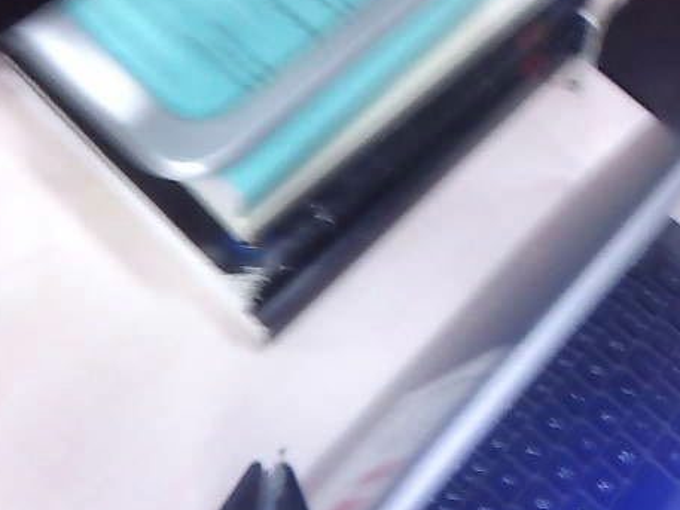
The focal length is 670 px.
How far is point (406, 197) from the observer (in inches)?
14.82

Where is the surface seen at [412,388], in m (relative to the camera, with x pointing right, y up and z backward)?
(0.038, -0.070, -0.357)

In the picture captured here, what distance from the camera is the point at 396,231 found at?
1.275 feet

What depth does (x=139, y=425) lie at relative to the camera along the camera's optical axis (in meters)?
0.33

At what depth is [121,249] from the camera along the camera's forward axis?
36.2 cm

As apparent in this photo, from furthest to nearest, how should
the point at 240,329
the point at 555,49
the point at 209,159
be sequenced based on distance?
the point at 555,49
the point at 240,329
the point at 209,159

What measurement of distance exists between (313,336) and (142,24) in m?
0.18

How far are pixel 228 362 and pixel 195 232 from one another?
73mm

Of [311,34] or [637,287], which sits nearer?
[311,34]

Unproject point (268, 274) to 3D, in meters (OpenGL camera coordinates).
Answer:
(-0.034, -0.009, -0.320)

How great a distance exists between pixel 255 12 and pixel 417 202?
0.15 metres

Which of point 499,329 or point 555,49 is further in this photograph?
point 555,49

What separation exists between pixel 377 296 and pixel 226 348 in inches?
3.37

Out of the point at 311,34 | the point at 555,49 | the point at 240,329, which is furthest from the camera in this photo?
the point at 555,49

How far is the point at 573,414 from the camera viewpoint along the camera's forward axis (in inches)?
13.85

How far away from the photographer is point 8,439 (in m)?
0.32

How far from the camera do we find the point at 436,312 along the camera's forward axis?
1.228 ft

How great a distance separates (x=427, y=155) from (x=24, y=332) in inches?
9.03

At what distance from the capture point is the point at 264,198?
30.3 cm

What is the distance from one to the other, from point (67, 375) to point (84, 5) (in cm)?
17.7

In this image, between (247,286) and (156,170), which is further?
(247,286)

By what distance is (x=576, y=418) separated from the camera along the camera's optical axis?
0.35m

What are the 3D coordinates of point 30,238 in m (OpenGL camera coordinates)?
(-0.163, 0.009, -0.357)
